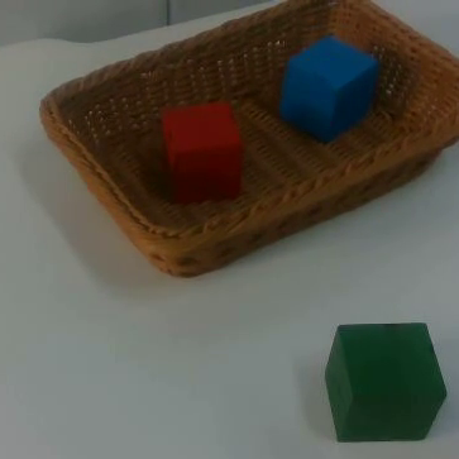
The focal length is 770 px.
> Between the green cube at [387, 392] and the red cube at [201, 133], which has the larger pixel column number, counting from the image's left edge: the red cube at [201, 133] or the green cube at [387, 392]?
the green cube
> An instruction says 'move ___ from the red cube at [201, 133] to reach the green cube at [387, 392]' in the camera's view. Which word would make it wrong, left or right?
left
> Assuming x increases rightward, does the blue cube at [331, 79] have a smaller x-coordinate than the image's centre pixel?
no
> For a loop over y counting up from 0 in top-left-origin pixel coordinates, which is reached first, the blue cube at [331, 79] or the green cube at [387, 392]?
the blue cube
